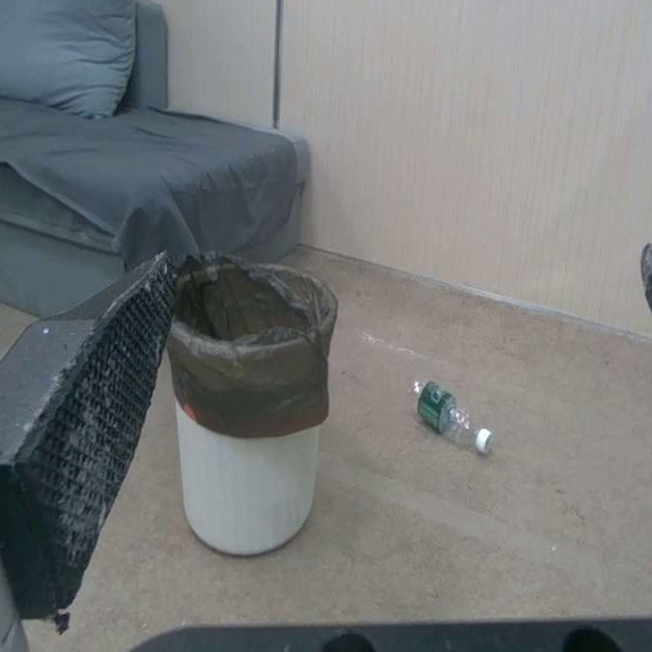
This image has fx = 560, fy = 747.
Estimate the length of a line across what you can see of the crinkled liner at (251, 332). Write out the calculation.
Real size ≈ 24.6 cm
Edges: (242, 436), (258, 265)
Apparent size = √((258 − 242)² + (436 − 265)²) = 172 px
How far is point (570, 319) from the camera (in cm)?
159.1
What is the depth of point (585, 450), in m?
1.07
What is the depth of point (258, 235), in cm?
155.7
